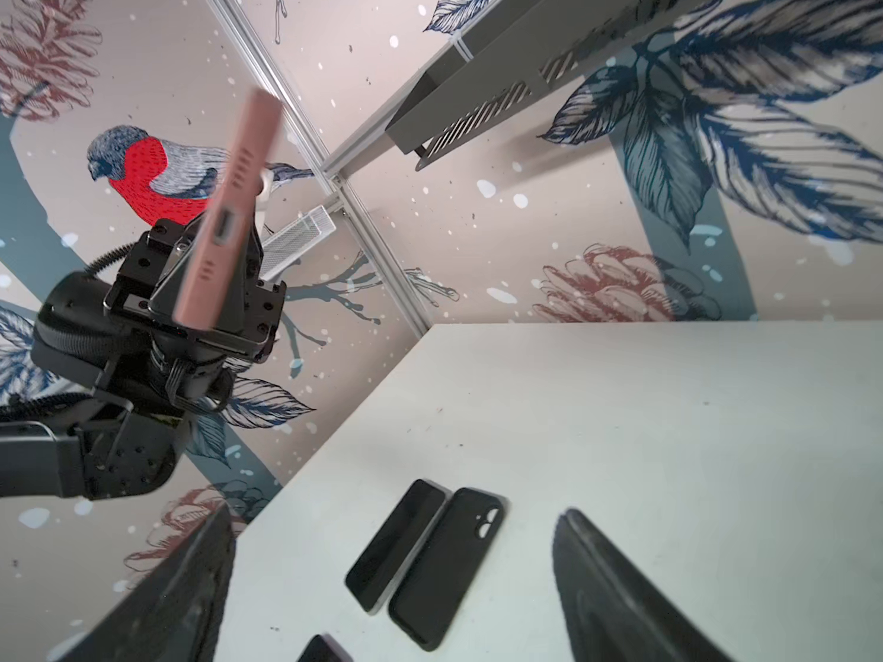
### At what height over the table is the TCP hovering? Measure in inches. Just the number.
11.5

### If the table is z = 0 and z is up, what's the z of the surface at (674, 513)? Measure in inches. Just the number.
0.0

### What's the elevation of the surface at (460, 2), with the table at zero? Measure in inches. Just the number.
17.9

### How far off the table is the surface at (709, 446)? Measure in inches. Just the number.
0.0

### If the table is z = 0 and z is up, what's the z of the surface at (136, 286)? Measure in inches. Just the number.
15.0

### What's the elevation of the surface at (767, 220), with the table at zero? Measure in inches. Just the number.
4.0

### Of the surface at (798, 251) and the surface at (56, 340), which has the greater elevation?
surface at (56, 340)

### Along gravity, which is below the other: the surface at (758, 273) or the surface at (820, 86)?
surface at (758, 273)

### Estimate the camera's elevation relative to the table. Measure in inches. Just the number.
14.1

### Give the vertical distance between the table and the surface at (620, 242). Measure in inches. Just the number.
4.1

